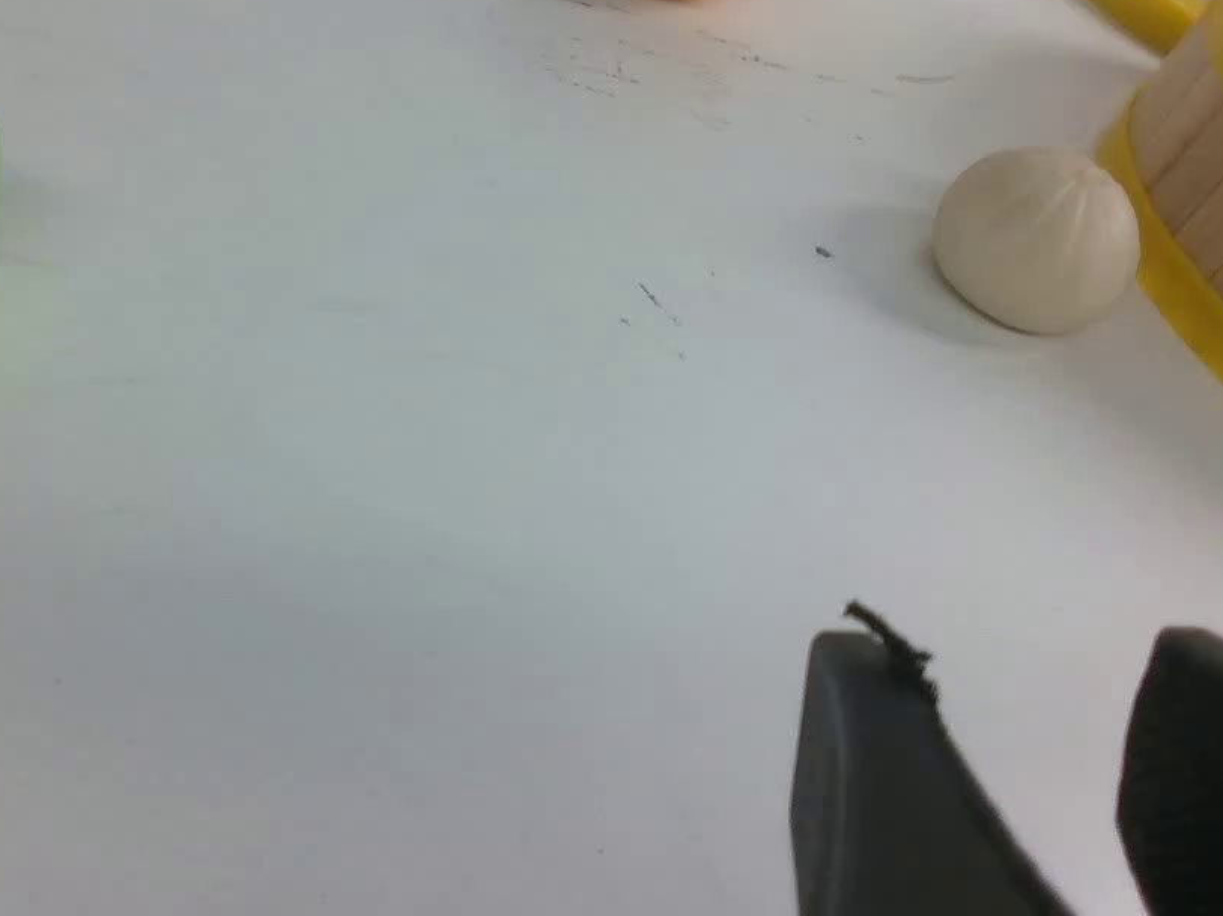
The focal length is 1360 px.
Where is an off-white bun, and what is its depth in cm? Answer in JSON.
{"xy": [1037, 233], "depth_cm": 34.9}
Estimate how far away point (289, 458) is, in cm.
25.8
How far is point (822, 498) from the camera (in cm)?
29.5
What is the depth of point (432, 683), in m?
0.235
